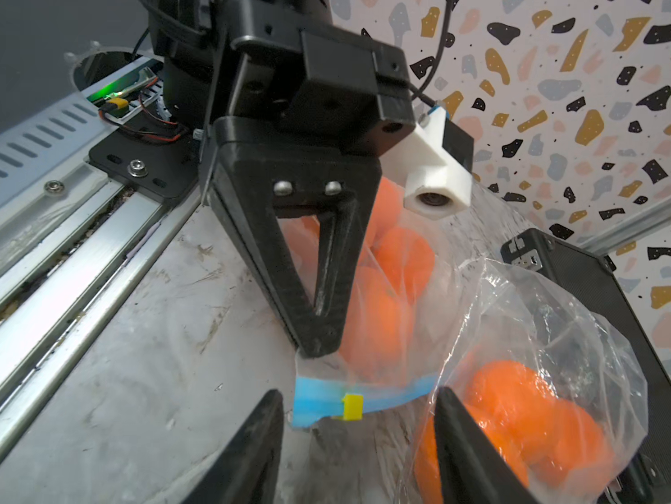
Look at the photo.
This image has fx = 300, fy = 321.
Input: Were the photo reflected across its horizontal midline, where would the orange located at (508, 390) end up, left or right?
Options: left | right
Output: right
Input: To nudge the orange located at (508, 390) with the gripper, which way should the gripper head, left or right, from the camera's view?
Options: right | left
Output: right
